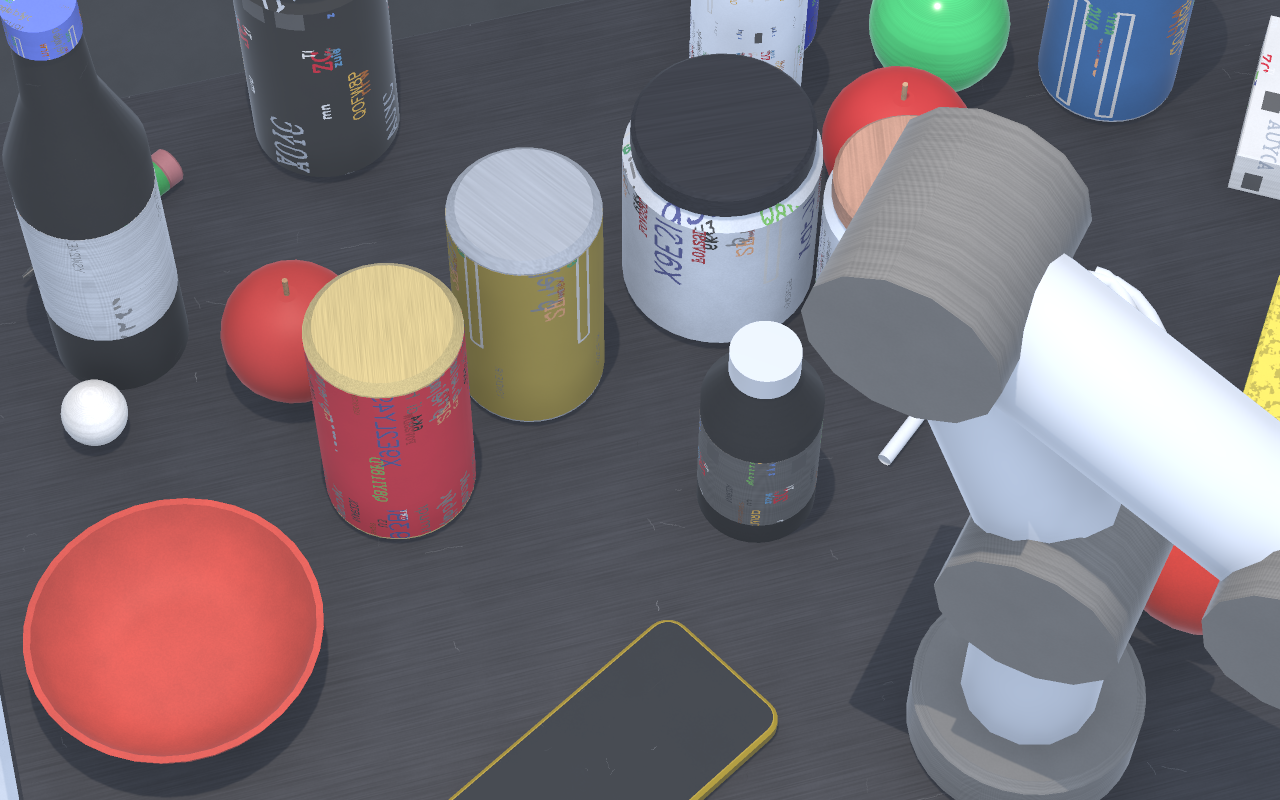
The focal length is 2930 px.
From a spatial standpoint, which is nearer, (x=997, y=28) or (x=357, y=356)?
(x=357, y=356)

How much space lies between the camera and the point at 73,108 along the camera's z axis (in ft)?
3.85

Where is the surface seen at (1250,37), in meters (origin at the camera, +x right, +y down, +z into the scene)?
(0.298, -0.177, 1.432)

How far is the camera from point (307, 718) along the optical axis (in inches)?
48.42

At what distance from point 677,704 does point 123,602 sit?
24.1 cm

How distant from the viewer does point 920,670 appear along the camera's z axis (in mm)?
1205

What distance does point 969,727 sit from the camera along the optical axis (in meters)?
1.19

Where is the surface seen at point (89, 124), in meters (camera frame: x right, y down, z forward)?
(-0.222, -0.111, 1.183)

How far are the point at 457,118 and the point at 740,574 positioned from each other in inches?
11.08

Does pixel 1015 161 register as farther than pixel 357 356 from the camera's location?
No

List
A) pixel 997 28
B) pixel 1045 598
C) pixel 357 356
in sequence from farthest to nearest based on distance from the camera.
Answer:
pixel 997 28, pixel 357 356, pixel 1045 598

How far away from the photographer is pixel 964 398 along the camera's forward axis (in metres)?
0.99

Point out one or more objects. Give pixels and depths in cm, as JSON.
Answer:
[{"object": "ball", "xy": [94, 412], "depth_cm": 128.0}]

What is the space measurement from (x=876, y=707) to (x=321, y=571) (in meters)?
0.25

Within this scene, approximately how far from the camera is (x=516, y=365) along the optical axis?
49.88 inches

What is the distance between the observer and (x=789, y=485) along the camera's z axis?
4.074 feet

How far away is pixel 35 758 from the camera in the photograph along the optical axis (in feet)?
4.00

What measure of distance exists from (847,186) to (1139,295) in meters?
0.17
